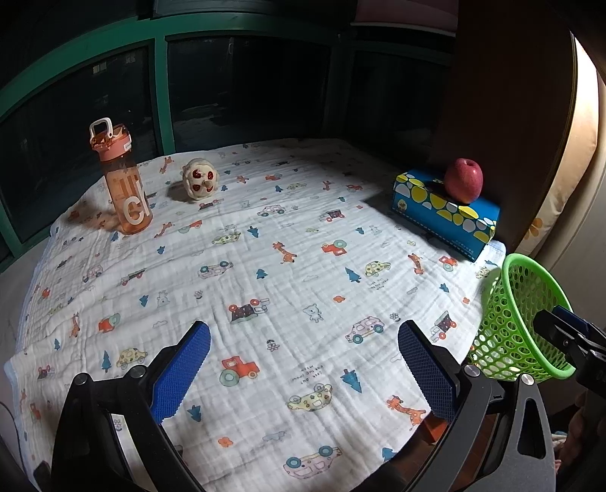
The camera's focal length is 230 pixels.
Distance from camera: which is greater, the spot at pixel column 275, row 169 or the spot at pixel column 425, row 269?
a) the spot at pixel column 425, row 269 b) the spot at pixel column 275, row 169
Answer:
b
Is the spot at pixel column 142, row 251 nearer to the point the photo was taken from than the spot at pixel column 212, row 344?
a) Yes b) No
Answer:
b
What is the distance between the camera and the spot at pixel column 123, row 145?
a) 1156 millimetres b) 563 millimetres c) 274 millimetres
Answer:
c
